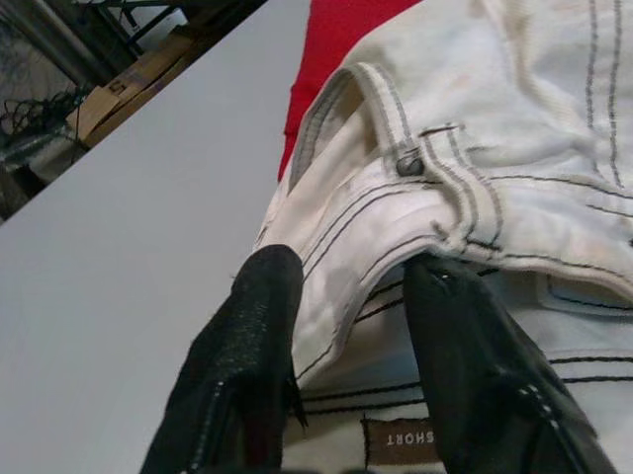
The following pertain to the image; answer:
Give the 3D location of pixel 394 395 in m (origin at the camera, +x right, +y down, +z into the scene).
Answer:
(0.025, 0.054, 0.135)

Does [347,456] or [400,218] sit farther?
[347,456]

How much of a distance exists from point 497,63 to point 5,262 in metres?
0.453

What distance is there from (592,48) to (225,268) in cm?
20.0

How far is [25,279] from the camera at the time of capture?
346 mm

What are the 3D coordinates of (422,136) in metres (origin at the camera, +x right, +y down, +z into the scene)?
(0.031, -0.031, 0.122)

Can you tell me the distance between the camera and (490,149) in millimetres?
117

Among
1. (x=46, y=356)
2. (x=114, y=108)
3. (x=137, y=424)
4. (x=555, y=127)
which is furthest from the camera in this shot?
(x=114, y=108)

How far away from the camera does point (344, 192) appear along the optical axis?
0.135 m

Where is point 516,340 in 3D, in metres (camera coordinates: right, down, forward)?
(0.032, 0.017, 0.066)

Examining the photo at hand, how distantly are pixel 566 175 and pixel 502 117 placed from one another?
0.027 m

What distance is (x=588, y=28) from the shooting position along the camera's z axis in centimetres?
13.6

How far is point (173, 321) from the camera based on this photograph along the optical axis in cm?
23.0

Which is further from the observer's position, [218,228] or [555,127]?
[218,228]

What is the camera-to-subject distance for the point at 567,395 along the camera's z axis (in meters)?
0.063

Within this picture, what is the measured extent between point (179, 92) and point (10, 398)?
346 millimetres

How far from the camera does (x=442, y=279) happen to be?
0.261 feet

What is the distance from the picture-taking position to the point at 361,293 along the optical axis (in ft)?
0.333

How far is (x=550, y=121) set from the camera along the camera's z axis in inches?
5.05

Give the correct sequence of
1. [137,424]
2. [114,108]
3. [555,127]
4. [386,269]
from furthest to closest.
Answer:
1. [114,108]
2. [137,424]
3. [555,127]
4. [386,269]

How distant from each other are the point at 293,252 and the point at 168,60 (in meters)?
1.225

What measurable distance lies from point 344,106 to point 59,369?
0.776 feet

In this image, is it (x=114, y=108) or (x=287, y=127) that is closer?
(x=287, y=127)
